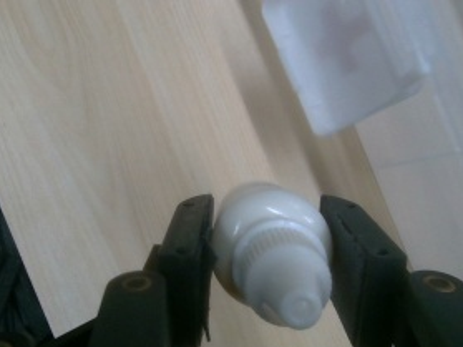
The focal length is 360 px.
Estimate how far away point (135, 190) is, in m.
0.22
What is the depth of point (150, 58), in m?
0.22
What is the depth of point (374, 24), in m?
0.13
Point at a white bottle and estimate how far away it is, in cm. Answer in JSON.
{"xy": [272, 241], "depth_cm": 7.7}
